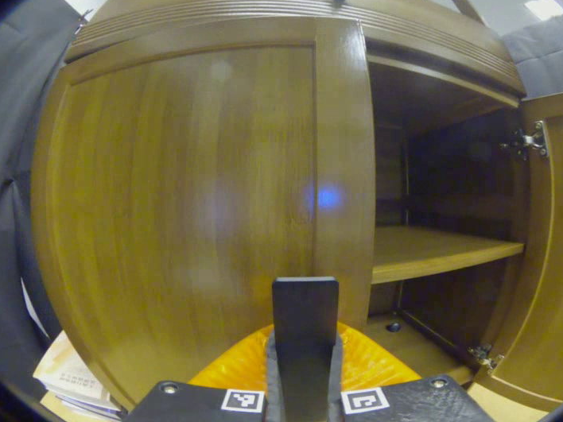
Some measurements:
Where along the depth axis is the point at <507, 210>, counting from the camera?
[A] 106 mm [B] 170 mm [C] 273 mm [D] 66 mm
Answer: [C]
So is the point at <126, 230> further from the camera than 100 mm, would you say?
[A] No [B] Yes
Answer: [B]
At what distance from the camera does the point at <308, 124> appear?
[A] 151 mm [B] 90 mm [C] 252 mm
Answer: [A]
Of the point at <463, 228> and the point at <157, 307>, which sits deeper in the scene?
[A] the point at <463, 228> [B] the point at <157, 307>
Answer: [A]
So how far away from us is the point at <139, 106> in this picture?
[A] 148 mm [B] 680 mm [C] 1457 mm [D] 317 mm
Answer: [A]
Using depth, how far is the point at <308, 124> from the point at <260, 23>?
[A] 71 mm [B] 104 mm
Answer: [B]
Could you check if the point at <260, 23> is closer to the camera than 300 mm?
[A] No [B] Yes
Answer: [B]
